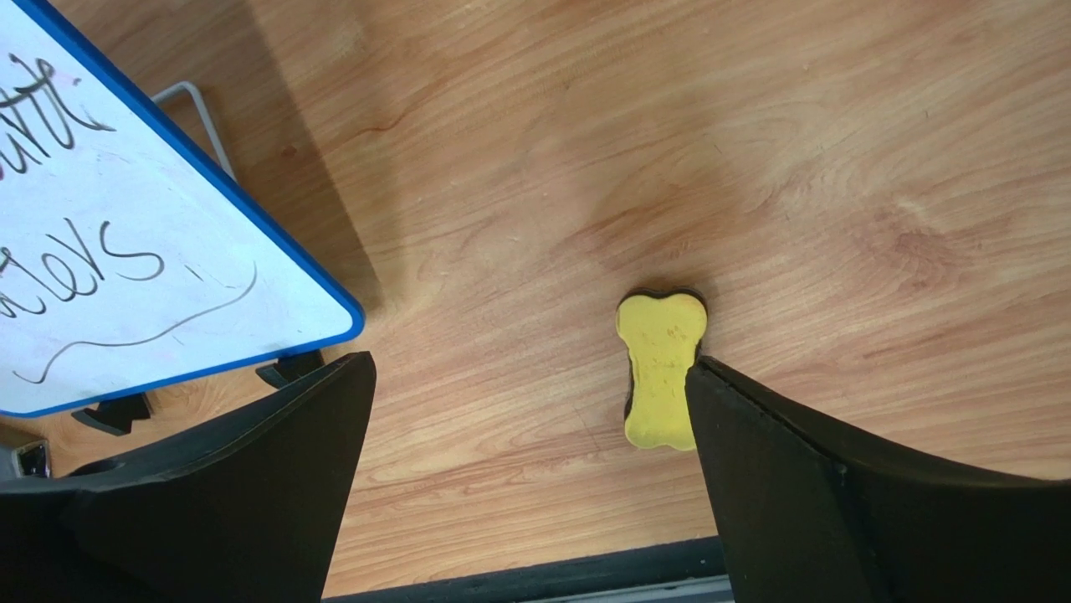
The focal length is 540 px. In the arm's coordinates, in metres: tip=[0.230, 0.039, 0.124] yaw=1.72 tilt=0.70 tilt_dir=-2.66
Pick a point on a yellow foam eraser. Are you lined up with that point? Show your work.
Yellow foam eraser: at (659, 316)
Going straight down, the gripper lands at: (593, 283)
Offset right in the picture: about 0.031 m
Offset up in the picture: about -0.010 m
Picture right, in the arm's axes = (cos(yaw), sin(yaw)) = (cos(1.72), sin(1.72)) = (-0.149, 0.989)
Picture up, in the arm's axes = (-sin(yaw), cos(yaw)) = (-0.989, -0.149)
Move = offset right * picture right + offset up * picture up = 0.031 * (-0.149, 0.989) + (-0.010) * (-0.989, -0.149) = (0.005, 0.032) m
Goal = tip + move = (0.230, 0.039) + (0.005, 0.032) = (0.235, 0.071) m
Length of the move = sqrt(0.005^2 + 0.032^2) = 0.032 m
Lined up (within 0.02 m)? 0.032 >= 0.02, so no
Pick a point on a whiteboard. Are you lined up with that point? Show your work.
Whiteboard: at (165, 291)
Going straight down, the gripper lands at: (593, 283)
Offset right in the picture: about -0.189 m
Offset up in the picture: about 0.001 m
Picture right, in the arm's axes = (cos(yaw), sin(yaw)) = (cos(1.72), sin(1.72)) = (-0.149, 0.989)
Picture up, in the arm's axes = (-sin(yaw), cos(yaw)) = (-0.989, -0.149)
Move = offset right * picture right + offset up * picture up = -0.189 * (-0.149, 0.989) + 0.001 * (-0.989, -0.149) = (0.027, -0.187) m
Goal = tip + move = (0.230, 0.039) + (0.027, -0.187) = (0.257, -0.148) m
Length of the move = sqrt(0.027^2 + (-0.187)^2) = 0.189 m
Lined up (within 0.02 m)? 0.189 >= 0.02, so no
